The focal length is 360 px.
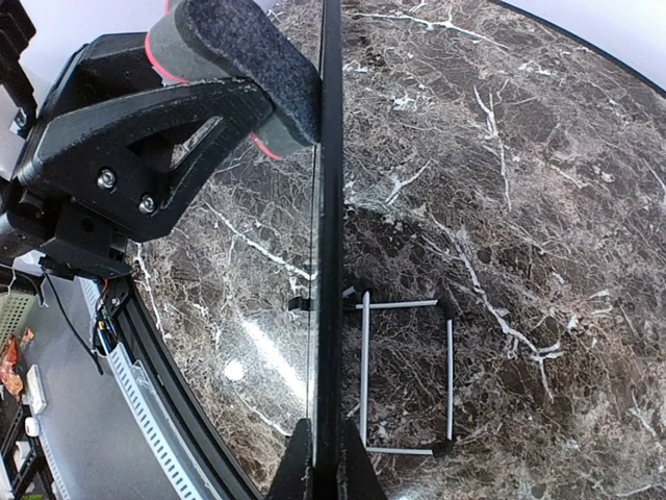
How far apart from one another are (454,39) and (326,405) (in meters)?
0.51

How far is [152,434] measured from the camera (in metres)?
0.43

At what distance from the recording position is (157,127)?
0.315ft

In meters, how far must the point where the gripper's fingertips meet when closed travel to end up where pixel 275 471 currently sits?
0.33

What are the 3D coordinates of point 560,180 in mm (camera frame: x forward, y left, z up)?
(319, -253, 75)

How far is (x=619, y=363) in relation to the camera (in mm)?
250

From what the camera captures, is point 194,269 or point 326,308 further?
point 194,269

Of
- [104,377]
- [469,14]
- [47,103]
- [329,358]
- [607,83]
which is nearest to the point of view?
[329,358]

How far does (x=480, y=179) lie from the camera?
0.35m

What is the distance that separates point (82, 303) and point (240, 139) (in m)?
0.65

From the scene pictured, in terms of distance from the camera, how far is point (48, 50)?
0.42m

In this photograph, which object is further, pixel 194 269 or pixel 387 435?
pixel 194 269

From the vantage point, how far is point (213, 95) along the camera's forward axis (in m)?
0.09

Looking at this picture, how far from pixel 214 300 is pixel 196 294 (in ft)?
0.12

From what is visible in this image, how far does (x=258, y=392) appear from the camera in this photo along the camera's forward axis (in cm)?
38.6

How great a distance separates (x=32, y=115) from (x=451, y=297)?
0.35 m

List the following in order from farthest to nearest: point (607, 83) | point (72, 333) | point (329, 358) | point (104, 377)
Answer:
1. point (72, 333)
2. point (104, 377)
3. point (607, 83)
4. point (329, 358)

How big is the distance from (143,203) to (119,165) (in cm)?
1.8

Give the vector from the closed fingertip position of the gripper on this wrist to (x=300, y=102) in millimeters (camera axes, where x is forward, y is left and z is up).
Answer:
(16, 8, 100)

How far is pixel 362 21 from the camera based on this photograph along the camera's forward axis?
0.49 m

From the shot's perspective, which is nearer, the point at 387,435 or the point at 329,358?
the point at 329,358

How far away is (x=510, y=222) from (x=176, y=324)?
43.7 centimetres

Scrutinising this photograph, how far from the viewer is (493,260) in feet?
1.08

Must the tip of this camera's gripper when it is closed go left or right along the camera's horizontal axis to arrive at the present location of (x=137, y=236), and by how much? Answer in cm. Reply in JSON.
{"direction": "left", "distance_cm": 7.8}

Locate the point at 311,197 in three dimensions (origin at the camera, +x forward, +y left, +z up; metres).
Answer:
(0.431, 0.015, 0.065)

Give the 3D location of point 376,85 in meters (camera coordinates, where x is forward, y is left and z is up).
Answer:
(0.441, -0.070, 0.221)

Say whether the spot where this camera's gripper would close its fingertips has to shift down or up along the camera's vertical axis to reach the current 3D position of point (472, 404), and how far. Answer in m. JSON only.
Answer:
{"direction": "down", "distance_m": 0.095}
